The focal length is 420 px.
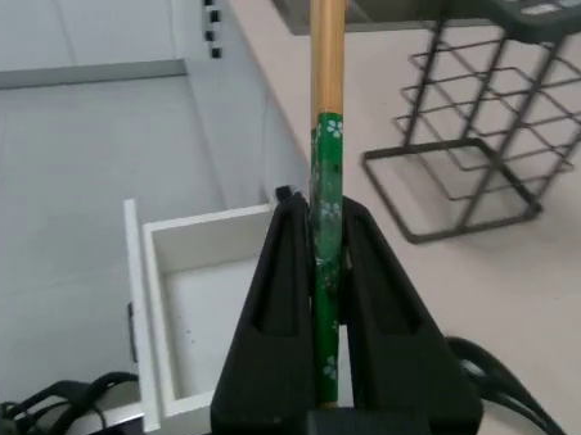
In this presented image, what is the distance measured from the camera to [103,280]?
1160mm

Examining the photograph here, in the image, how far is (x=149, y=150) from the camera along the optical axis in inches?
58.69

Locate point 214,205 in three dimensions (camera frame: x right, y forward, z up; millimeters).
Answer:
(-251, 1338, 36)

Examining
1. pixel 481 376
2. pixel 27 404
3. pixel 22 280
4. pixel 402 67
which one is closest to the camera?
pixel 481 376

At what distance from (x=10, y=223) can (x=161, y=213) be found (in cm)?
45.4

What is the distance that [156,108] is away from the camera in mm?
1646

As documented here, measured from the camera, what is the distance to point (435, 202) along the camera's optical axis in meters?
0.41

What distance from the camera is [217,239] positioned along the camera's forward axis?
2.531ft

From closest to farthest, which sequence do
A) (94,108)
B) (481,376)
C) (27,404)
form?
(481,376)
(27,404)
(94,108)

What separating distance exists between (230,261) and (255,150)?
0.23 meters

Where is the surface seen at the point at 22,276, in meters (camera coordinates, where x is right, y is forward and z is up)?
(-0.757, 1.157, -0.167)

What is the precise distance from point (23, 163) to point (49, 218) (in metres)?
0.30

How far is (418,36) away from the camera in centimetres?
65.7

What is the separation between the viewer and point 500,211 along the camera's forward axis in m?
0.41

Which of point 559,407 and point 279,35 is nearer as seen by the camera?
point 559,407

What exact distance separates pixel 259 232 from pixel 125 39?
48.63 inches

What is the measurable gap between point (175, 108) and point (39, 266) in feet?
2.58

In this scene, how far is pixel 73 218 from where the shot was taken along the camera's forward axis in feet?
4.22

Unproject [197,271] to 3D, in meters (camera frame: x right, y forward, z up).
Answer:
(-0.185, 0.811, -0.106)

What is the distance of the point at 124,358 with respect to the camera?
1.03 metres

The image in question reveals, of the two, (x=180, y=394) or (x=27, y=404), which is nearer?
(x=180, y=394)

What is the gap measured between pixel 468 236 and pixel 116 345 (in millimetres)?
949

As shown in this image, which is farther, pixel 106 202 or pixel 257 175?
pixel 106 202
